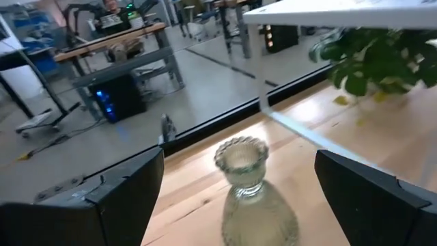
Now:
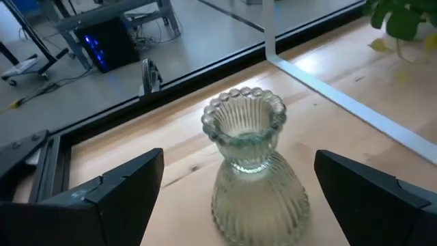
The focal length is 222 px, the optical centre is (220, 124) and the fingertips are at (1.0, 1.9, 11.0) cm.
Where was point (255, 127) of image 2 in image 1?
[249, 162]
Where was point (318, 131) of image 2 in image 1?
[304, 167]
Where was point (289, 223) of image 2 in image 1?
[282, 239]
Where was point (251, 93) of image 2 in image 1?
[246, 140]
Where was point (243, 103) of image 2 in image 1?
[241, 147]
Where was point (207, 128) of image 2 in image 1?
[218, 163]
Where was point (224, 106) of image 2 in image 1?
[229, 149]
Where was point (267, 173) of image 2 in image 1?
[263, 195]
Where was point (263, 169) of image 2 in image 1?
[259, 192]
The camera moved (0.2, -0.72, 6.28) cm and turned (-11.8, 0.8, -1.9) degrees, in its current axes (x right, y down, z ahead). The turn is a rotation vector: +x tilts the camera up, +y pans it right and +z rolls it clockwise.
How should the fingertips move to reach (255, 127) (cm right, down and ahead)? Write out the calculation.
In image 1: (249, 162)
Lens distortion: small
With the camera's turn undone = (249, 162) rotated by (11.8, -0.8, 1.9) degrees = (245, 117)
Shift in x = 245 - 255 = -10 px
Pixels from centre = 245 - 220 = 25 px
Depth = (focal length * move right - pixels from centre * move ahead) / shift = (222 * 0.2 - 25 * 6.28) / (-10) = (44.4 - 157) / (-10) = -112.6 / (-10) = 11.3 cm
Right of the camera = (x - centre x) * depth / focal length = (255 - 220) * 11.3 / 222 = 1.8 cm
Down from the camera = (y - centre y) * depth / focal length = (127 - 124) * 11.3 / 222 = 0.2 cm
From the fingertips = (right, down, depth) - fingertips = (1.8, 0.2, 11.3) - (1.0, 1.9, 11.0) = (0.8, -1.7, 0.3) cm
Between the fingers? maybe
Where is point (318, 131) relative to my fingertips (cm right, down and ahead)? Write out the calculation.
In image 1: (304, 167)
Lens distortion: small
With the camera's turn undone = (304, 167) rotated by (11.8, -0.8, 1.9) degrees = (298, 123)
Shift in x = 298 - 318 = -20 px
Pixels from centre = 298 - 220 = 78 px
Depth = (focal length * move right - pixels from centre * move ahead) / shift = (222 * 0.2 - 78 * 6.28) / (-20) = (44.4 - 489.84) / (-20) = -445.44 / (-20) = 22.3 cm
Right of the camera: about 10.0 cm
Down from the camera: about 0.7 cm
From the fingertips = (right, down, depth) - fingertips = (10.0, 0.7, 22.3) - (1.0, 1.9, 11.0) = (9.0, -1.2, 11.3) cm
Between the fingers? no
